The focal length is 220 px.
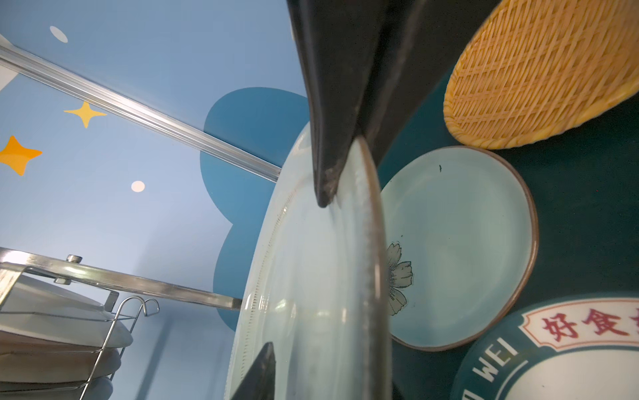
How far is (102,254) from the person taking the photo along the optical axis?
430 millimetres

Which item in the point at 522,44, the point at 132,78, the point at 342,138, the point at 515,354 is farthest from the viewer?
the point at 132,78

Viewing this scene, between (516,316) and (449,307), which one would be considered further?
(449,307)

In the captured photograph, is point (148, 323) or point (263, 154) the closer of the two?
point (148, 323)

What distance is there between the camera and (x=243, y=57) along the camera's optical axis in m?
0.407

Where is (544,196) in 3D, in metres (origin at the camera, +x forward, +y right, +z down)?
(0.176, 0.181, -0.016)

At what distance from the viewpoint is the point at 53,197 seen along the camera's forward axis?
0.419 m

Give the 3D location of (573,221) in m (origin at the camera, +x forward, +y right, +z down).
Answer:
(0.157, 0.183, 0.002)

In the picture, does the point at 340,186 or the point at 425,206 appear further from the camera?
the point at 425,206

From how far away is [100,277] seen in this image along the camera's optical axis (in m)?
0.191

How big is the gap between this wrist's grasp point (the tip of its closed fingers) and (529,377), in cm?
15.4

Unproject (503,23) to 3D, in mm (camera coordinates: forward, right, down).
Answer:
(232, 195, -188)

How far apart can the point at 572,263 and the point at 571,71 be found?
5.63 inches

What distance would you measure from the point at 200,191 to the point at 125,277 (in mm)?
389

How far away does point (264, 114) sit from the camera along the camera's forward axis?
0.506 m

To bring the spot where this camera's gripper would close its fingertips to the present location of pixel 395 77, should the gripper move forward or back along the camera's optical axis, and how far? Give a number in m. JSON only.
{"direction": "back", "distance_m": 0.043}

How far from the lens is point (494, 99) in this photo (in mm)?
224

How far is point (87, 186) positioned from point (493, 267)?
670 millimetres

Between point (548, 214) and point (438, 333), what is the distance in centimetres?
12.5

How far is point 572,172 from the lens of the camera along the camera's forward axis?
0.544ft

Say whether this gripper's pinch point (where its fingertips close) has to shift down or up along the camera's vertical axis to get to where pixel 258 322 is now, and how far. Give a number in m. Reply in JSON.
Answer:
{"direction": "down", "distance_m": 0.030}

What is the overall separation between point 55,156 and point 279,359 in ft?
2.000

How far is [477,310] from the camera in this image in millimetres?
185

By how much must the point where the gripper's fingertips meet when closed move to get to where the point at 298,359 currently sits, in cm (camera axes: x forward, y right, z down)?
(1.2, -0.8, 1.3)

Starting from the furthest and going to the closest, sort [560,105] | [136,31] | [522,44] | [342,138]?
[136,31] > [522,44] > [560,105] > [342,138]

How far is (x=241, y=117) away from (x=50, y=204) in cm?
38.9

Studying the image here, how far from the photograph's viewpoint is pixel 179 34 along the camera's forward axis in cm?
38.8
